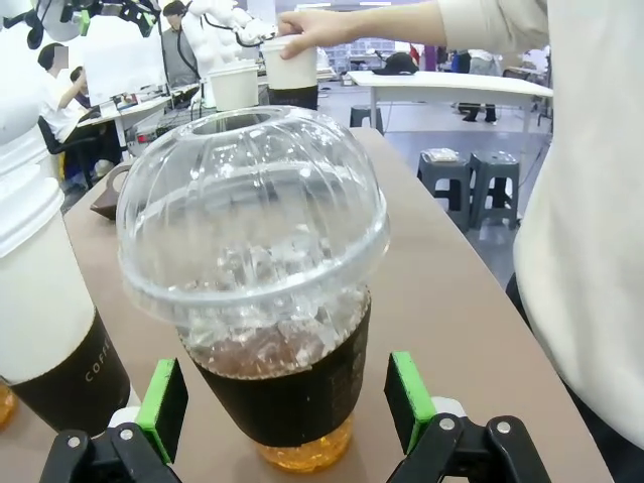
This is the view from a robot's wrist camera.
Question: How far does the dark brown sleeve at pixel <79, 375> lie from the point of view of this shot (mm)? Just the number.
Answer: 147

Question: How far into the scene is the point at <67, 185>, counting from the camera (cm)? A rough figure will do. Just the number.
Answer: 310

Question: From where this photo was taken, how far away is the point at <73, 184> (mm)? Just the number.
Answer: 3151

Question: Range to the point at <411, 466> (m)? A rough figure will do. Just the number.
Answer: 0.07

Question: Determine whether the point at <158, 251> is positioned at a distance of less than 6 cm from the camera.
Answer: No.

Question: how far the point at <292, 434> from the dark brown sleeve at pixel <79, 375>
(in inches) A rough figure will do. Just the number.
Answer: 4

